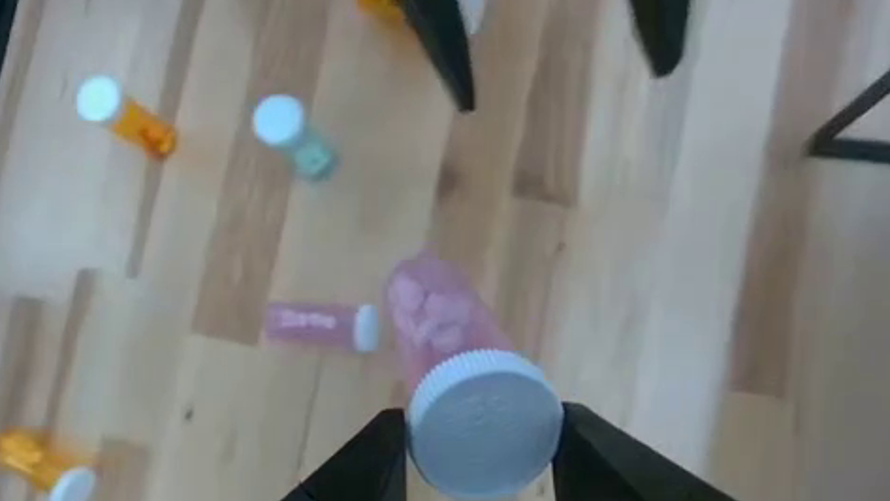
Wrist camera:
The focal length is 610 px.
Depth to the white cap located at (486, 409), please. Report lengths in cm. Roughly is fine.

10 centimetres

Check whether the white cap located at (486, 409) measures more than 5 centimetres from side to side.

No

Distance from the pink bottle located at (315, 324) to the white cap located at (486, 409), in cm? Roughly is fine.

28 centimetres

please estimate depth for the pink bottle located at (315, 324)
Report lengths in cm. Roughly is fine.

36 centimetres

